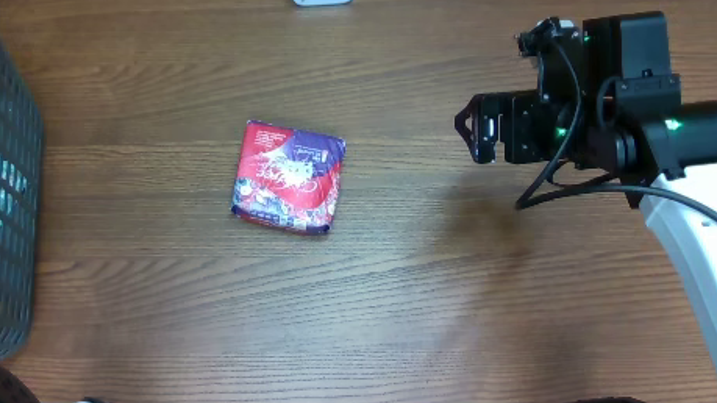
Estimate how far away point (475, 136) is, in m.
0.678
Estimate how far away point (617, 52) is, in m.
0.553
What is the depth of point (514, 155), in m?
0.662
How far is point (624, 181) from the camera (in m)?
0.531
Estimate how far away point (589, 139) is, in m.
0.594
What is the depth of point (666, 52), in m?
0.545
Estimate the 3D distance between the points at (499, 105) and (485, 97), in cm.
1.7
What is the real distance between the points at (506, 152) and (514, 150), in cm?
0.8
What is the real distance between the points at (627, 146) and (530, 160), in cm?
16.1
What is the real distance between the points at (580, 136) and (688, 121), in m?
0.110
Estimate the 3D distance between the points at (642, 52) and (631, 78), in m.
0.021
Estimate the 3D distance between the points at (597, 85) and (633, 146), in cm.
8.7
